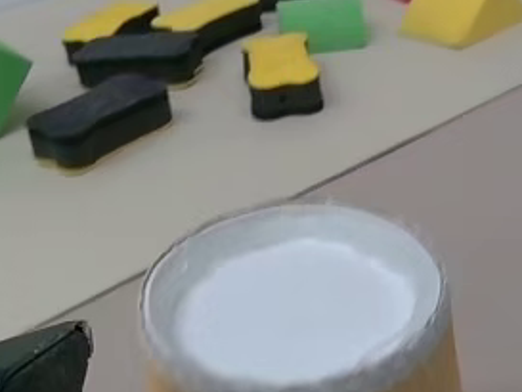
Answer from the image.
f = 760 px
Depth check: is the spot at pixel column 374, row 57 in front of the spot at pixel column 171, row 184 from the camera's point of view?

No

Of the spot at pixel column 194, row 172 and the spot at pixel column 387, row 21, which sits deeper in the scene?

The spot at pixel column 387, row 21

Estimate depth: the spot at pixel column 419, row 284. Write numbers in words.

Thirteen centimetres

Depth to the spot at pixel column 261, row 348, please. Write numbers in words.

Twelve centimetres

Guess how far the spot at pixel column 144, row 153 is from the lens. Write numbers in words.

Thirty-six centimetres

